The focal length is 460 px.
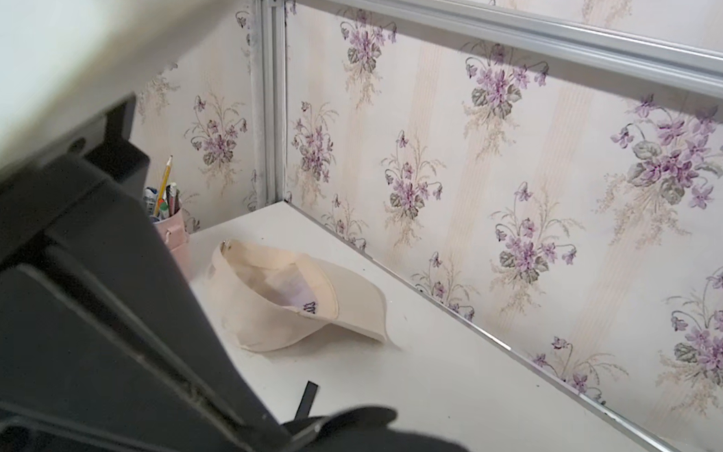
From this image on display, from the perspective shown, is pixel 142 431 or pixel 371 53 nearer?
pixel 142 431

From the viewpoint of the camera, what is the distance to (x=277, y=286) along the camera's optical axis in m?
0.69

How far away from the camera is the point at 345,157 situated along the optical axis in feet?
2.72

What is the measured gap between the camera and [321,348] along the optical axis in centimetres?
61.9

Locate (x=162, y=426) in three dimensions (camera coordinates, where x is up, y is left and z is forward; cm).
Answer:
(-3.7, 3.9, 8.8)

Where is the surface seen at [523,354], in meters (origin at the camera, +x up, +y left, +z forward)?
(-0.179, -0.241, 0.668)

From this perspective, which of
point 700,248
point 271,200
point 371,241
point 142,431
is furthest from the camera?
point 271,200

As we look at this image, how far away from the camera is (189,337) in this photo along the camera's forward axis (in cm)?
9.8

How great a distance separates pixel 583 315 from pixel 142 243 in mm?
614

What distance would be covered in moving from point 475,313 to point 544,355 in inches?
4.57

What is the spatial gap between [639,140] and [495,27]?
0.651ft

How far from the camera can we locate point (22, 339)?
7.7cm

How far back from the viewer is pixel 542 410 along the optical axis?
1.851 feet

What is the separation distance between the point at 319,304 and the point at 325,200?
0.27m

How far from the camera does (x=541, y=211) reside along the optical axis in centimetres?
60.7

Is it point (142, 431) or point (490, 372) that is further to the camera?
point (490, 372)

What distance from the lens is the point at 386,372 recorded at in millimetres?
595

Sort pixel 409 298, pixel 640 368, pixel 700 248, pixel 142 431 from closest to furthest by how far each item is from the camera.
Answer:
pixel 142 431, pixel 700 248, pixel 640 368, pixel 409 298

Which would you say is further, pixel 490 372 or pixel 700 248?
pixel 490 372

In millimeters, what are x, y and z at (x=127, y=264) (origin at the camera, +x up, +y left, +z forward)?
(-8, 48, 95)

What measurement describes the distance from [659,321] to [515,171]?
24.3 cm

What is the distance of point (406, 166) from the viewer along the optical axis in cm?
74.1

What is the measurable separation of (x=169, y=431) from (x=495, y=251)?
62.4 centimetres
